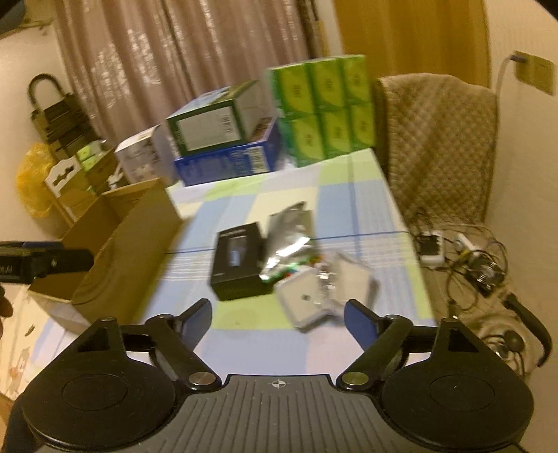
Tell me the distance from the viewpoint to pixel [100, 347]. roughly 2.6 inches
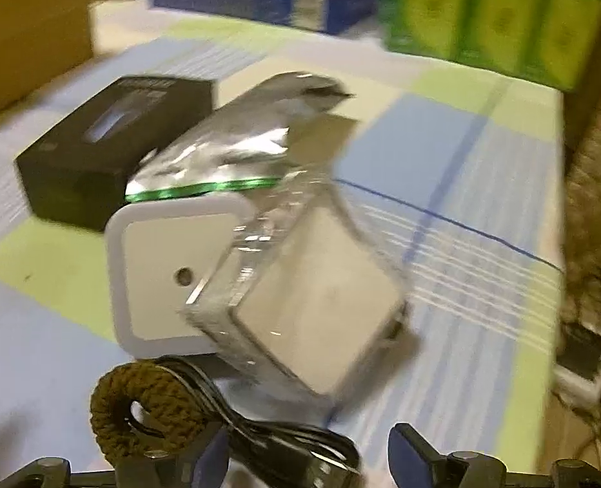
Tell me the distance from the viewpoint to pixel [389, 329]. roughly 7.9 inches
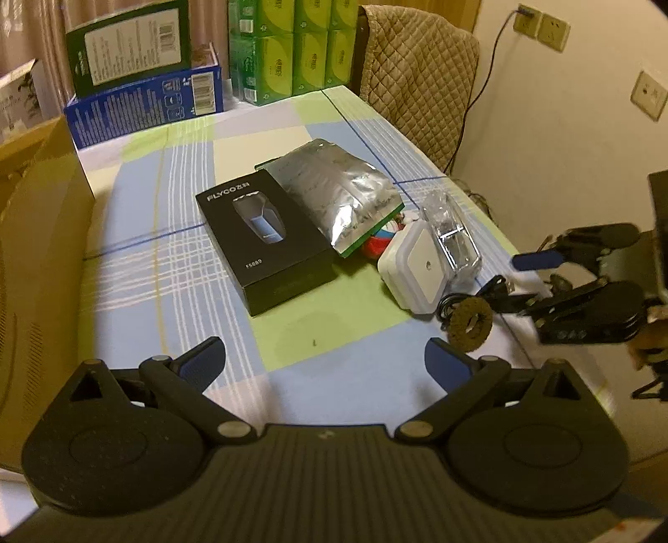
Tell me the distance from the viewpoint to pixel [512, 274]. roughly 12.1 inches
